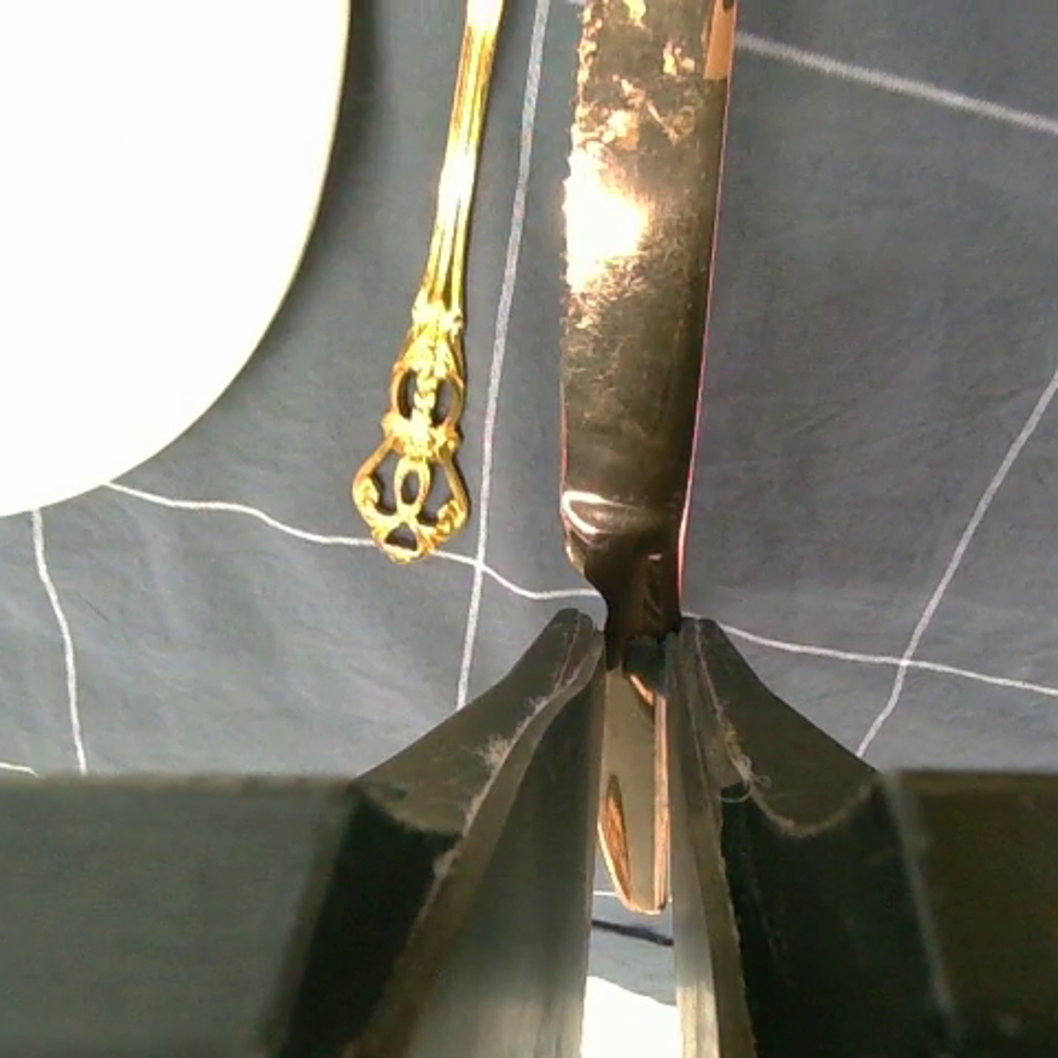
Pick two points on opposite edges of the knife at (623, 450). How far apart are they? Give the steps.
Real span ≈ 1.8 cm
Edge pixels: (562, 446), (690, 456)
Span in the image = √((690 - 562)² + (456 - 446)²) = 128 px
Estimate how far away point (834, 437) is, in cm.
14.6
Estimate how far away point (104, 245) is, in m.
0.128
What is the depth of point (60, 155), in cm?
12.2
